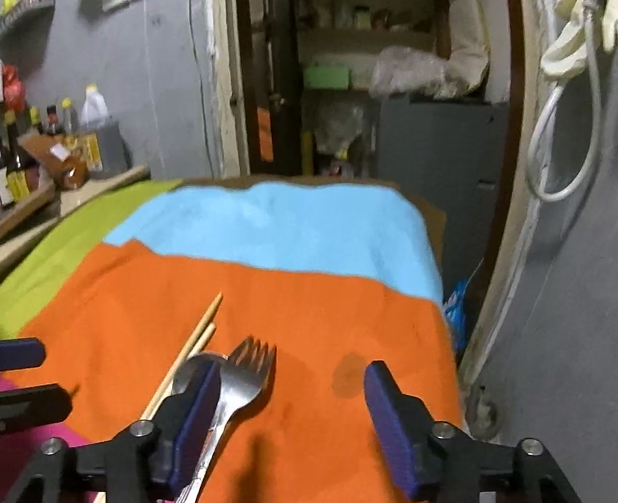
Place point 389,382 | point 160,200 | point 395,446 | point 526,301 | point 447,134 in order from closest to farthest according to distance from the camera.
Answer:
point 395,446, point 389,382, point 160,200, point 526,301, point 447,134

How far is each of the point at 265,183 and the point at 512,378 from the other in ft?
2.92

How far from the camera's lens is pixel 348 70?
158.8cm

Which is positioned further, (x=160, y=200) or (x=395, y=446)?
(x=160, y=200)

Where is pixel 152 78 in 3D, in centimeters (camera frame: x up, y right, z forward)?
(43.1, -36.8, 63.1)

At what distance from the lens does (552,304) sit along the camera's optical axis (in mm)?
642

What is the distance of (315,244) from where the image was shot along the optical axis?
0.30 meters

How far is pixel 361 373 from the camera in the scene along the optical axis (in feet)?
0.59

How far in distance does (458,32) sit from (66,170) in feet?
5.48

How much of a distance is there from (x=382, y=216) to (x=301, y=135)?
1326 millimetres

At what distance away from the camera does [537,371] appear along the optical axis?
65.6 cm

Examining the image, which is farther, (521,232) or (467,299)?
(467,299)

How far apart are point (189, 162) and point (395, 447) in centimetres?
78.2

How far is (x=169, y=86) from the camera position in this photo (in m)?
0.64

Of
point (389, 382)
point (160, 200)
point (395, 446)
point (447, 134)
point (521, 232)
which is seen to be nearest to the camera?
point (395, 446)

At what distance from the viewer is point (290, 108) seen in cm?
142.5

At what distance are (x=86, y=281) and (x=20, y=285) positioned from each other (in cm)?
12.5

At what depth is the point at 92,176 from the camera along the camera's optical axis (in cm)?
67.4

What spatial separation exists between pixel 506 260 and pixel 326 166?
1.33 m

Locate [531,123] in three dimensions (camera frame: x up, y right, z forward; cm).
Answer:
(30.2, 50.7, 56.0)

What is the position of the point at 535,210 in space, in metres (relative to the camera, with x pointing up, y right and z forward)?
(0.112, 0.548, 0.634)

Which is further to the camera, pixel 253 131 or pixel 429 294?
pixel 253 131

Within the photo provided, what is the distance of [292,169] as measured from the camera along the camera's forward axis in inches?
60.20
